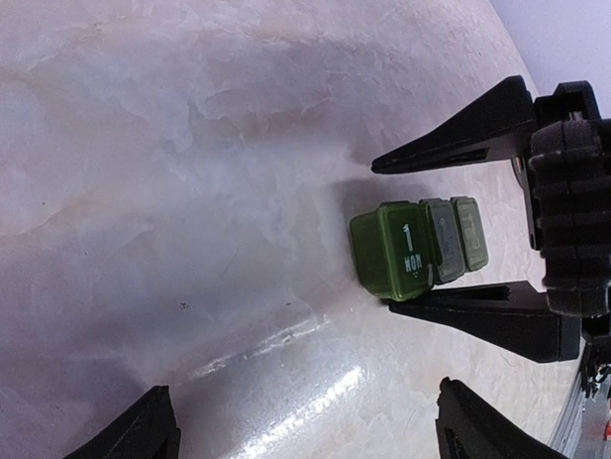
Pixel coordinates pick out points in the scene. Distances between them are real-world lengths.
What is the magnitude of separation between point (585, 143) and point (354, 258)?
11.2cm

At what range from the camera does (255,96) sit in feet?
0.484

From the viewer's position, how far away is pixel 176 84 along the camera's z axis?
126mm

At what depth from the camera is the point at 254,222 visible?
0.442 ft

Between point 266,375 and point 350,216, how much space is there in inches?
3.19

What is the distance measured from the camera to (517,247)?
27.7 cm

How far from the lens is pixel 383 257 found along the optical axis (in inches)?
5.53

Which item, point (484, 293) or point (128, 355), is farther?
point (484, 293)

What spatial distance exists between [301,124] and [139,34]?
0.279ft

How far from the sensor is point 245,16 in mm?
154

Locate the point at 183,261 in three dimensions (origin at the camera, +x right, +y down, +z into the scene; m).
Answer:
(-0.042, 0.011, 0.115)

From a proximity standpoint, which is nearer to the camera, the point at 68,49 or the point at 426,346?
the point at 68,49

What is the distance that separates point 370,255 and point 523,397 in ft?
0.775

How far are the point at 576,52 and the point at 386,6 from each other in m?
0.551

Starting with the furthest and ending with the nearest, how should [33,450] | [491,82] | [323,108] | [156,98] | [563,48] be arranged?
[563,48]
[491,82]
[323,108]
[156,98]
[33,450]

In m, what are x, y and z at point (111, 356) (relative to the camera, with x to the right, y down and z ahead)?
(-0.061, 0.040, 0.094)

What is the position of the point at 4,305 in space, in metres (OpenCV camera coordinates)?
(-0.092, 0.023, 0.077)

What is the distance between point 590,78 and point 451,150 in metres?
0.663

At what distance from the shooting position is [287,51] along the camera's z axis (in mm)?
165

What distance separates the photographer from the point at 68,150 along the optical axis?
0.098m

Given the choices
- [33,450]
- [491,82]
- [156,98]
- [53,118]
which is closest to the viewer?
[33,450]

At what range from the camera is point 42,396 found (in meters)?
0.077

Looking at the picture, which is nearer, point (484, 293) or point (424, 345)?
point (484, 293)
